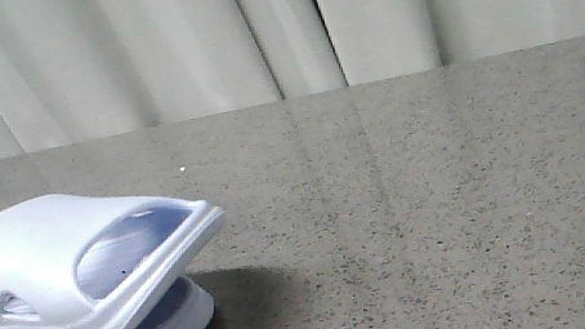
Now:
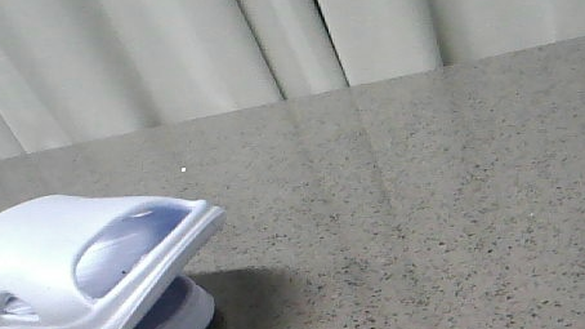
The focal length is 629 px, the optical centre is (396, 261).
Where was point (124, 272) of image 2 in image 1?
[125, 272]
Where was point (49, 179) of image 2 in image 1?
[48, 179]
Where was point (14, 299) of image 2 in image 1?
[15, 299]
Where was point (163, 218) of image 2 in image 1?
[163, 218]
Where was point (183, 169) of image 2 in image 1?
[182, 169]
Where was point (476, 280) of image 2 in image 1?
[473, 279]
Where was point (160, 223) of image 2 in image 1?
[161, 224]
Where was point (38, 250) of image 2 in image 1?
[37, 249]
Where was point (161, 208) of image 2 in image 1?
[162, 208]
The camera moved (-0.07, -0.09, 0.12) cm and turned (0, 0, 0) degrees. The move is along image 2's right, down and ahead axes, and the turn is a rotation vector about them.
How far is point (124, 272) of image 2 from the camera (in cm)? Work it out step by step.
Same point in image 1: (125, 272)
Lens distortion: small
Corrected for the turn = (125, 272) rotated by (0, 0, 0) degrees = (125, 272)
Shift in x = 125 - 124 = 1 px, too small to triangulate
Depth by eye ≈ 30.5 cm
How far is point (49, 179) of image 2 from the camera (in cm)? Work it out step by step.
Same point in image 1: (48, 179)
Lens distortion: small
Corrected for the turn = (48, 179) rotated by (0, 0, 0) degrees = (48, 179)
Shift in x = 48 - 49 = -1 px, too small to triangulate
Depth by eye ≈ 68.2 cm
